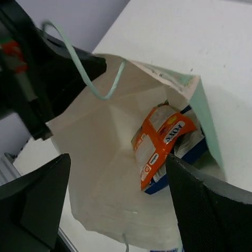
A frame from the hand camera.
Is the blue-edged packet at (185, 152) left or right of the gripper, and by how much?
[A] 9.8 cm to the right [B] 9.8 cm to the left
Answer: [A]
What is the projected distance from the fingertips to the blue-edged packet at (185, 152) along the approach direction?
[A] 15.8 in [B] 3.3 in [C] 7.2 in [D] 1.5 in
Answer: [B]
